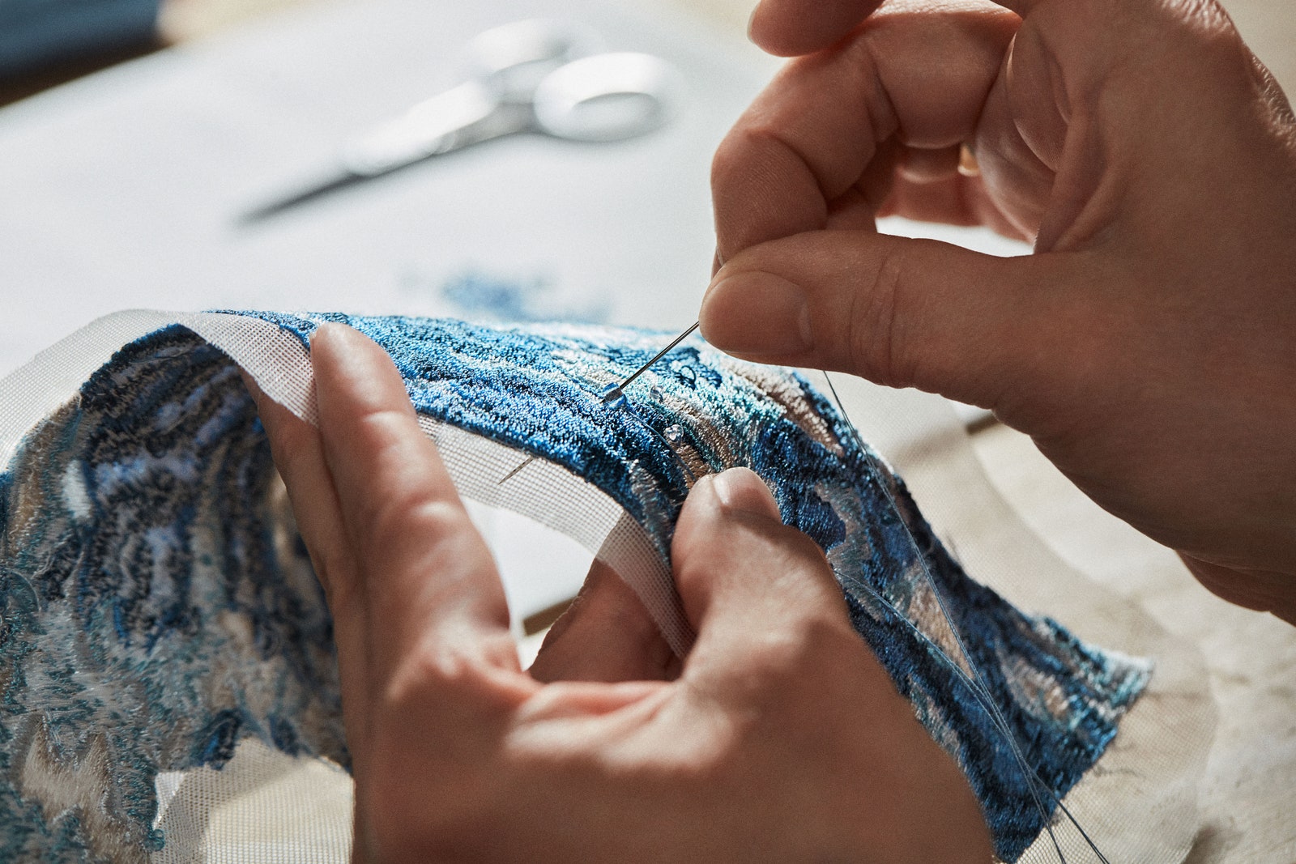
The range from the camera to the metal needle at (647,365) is 22.9 cm.
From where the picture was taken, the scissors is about 40.9 cm away.
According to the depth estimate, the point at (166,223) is 38.8 cm from the camera.
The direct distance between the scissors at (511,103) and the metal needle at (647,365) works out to 20.0 cm.
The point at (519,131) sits 41.2 cm from the camera.
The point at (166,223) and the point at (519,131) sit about 9.5 cm from each other.
